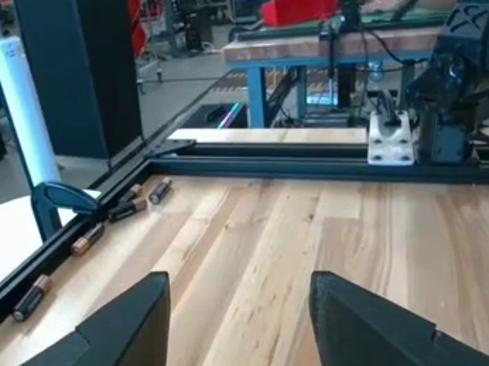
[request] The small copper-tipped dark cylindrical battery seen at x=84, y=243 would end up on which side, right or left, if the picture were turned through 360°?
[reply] left
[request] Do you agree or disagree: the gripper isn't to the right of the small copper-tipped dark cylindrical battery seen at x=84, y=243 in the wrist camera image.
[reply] disagree
